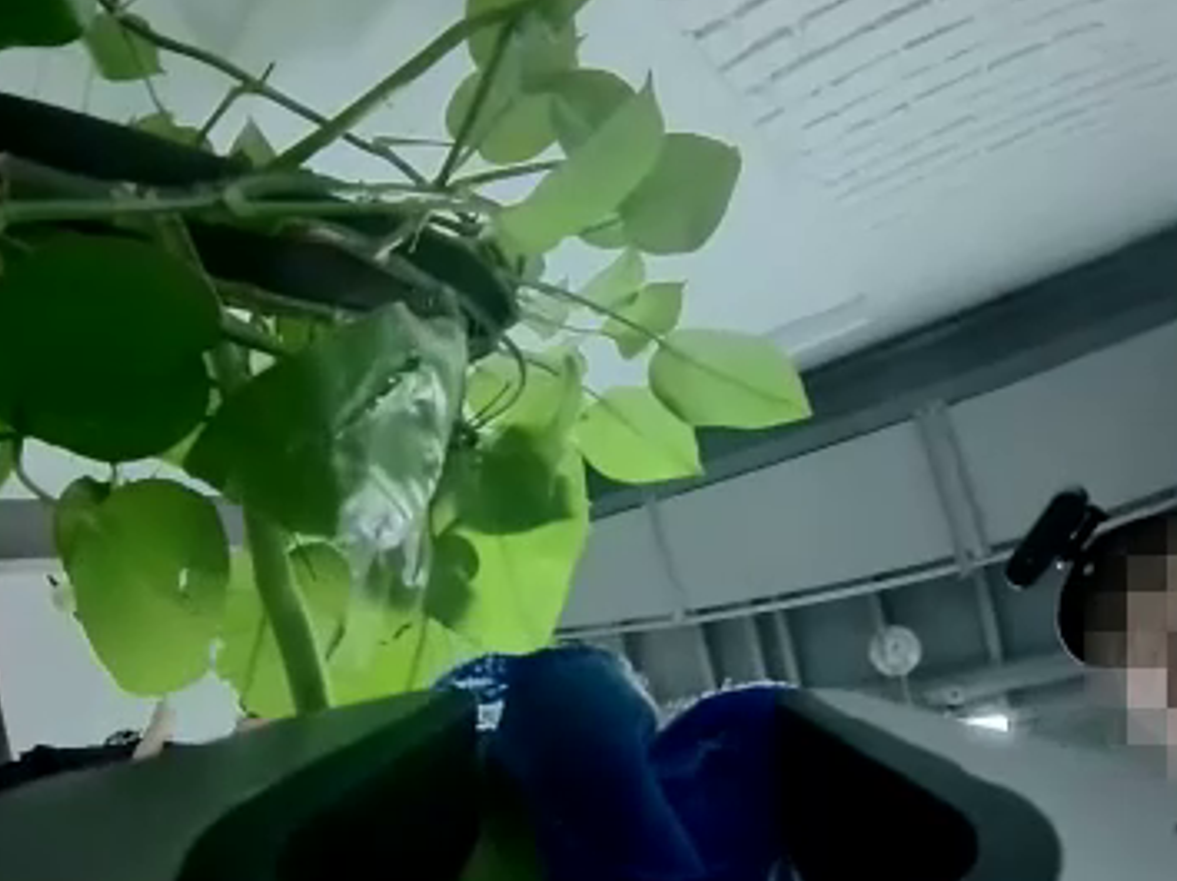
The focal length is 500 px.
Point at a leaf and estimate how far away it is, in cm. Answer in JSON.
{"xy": [713, 377], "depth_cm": 48.3}
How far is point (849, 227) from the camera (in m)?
1.060
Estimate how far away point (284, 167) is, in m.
0.204
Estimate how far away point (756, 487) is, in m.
2.109
